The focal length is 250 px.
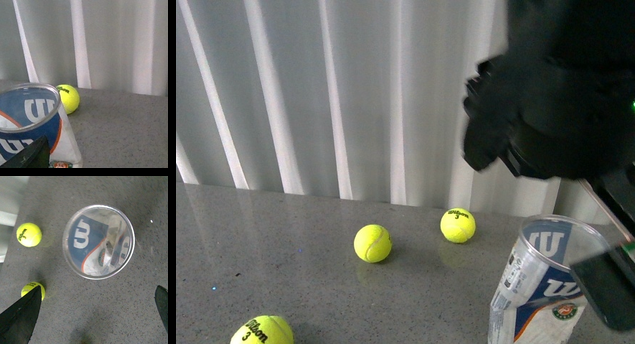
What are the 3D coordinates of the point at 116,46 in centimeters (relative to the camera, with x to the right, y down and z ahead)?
(8.4, -9.7, 63.3)

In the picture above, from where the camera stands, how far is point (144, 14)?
539 millimetres

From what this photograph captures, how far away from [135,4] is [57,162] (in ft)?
1.37

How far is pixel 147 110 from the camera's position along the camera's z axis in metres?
0.59

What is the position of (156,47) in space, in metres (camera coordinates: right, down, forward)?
(0.170, -0.086, 0.562)

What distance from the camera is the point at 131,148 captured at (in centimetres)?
47.8

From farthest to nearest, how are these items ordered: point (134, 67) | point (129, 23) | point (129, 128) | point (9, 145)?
point (134, 67)
point (129, 23)
point (129, 128)
point (9, 145)

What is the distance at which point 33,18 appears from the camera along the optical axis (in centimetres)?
62.2

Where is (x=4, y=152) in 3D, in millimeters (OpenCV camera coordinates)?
(-68, 60, 228)

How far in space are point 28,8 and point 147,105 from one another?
14.39 inches

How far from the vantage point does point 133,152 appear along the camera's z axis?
46.7 centimetres

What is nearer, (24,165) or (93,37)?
(24,165)

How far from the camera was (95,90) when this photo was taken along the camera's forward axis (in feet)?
2.24

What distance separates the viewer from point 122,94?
0.66 m

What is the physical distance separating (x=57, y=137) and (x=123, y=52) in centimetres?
44.1

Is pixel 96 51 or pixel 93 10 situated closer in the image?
pixel 93 10

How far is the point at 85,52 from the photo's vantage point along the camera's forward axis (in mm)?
623

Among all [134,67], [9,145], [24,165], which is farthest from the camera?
[134,67]

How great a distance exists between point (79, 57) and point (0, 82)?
264mm

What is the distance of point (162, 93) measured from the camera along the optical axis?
0.64m

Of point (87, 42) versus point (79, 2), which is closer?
point (79, 2)

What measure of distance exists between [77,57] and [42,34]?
0.347 ft

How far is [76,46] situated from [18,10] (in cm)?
15.1
